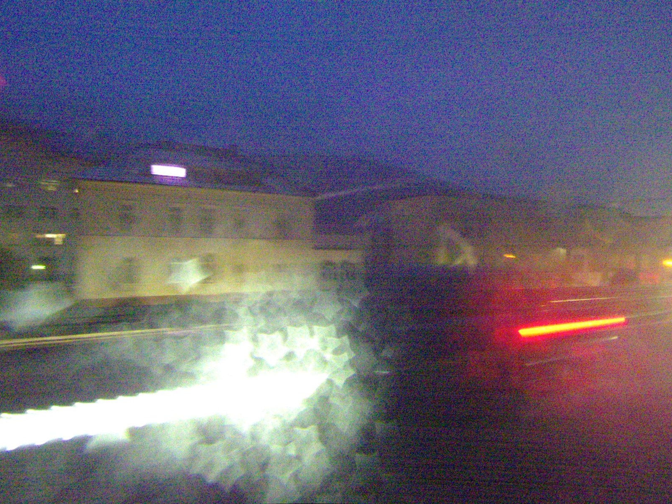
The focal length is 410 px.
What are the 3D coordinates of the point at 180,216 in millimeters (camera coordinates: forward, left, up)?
(34313, 13103, 2858)

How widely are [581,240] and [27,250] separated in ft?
285

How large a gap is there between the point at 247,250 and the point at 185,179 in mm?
7977

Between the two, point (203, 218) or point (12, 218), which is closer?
point (203, 218)

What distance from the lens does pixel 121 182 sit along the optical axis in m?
31.8

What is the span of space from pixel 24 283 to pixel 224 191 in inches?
638

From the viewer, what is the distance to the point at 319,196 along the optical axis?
4014cm

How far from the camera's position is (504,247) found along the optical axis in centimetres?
5679

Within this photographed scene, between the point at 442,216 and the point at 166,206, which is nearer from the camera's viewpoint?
the point at 166,206

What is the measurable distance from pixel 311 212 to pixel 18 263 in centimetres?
2408

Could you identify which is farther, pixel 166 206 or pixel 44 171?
pixel 44 171

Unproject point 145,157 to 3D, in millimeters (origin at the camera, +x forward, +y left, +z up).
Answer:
(35237, 16614, 7893)

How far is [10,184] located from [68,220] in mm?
9273

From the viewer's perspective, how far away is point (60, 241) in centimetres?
6539

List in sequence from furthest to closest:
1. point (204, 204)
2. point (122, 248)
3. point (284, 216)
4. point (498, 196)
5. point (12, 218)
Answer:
point (12, 218) > point (498, 196) > point (284, 216) > point (204, 204) > point (122, 248)

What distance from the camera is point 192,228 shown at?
114 ft

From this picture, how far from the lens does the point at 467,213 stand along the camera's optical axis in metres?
53.5

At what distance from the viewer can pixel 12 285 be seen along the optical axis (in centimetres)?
2705

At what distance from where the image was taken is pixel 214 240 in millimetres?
35783

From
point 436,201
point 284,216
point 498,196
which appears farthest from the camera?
point 498,196

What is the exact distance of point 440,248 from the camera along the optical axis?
50923 mm

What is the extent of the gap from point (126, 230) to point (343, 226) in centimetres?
3687

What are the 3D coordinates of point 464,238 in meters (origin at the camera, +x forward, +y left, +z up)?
(52.99, -16.11, 1.67)
